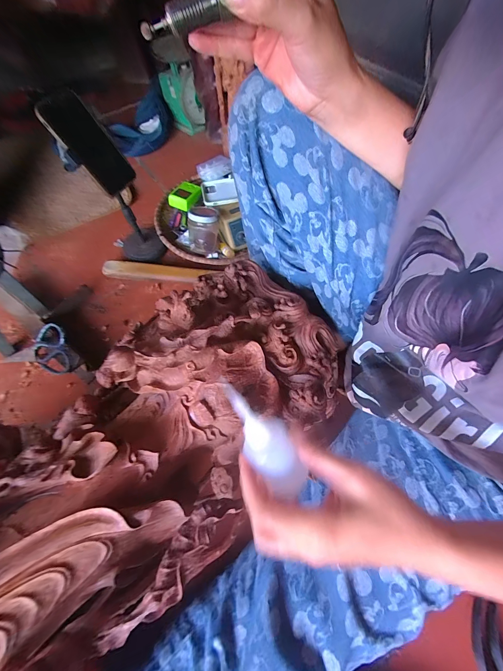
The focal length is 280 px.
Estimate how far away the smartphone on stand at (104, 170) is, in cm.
59.0
